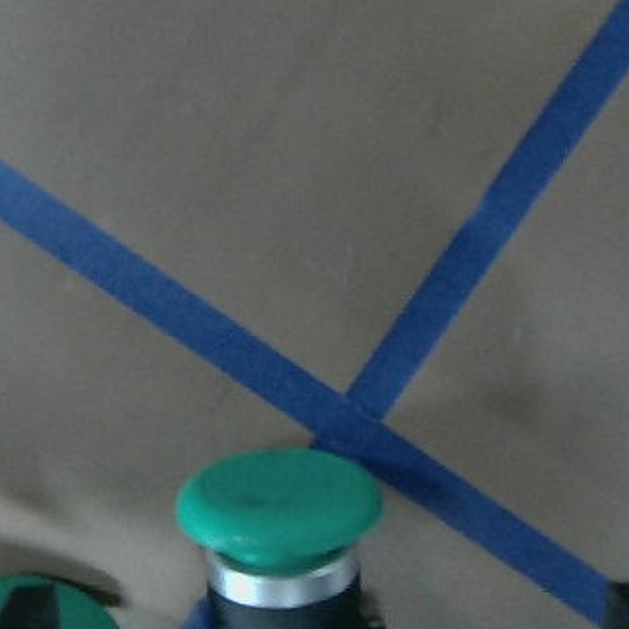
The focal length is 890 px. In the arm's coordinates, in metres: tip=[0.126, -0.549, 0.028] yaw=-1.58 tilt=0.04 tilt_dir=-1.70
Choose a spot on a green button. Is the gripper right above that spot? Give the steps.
Green button: pixel (280, 508)
Spot straight below the gripper: (333, 592)
Gap right in the image ≈ -0.009 m
Gap up in the image ≈ 0.016 m
Image right, in the arm's axes = (cos(yaw), sin(yaw)) = (cos(-1.58), sin(-1.58)) = (-0.009, -1.000)
Image up, in the arm's axes = (-sin(yaw), cos(yaw)) = (1.000, -0.009)
Move = gap right × image right + gap up × image up = -0.009 × (-0.009, -1.000) + 0.016 × (1.000, -0.009) = (0.016, 0.009) m
Goal = tip + move = (0.126, -0.549) + (0.016, 0.009) = (0.142, -0.540) m
Length of the move = √(0.016² + 0.009²) = 0.018 m
Lined up (within 0.02 m)? 0.018 < 0.02, so yes
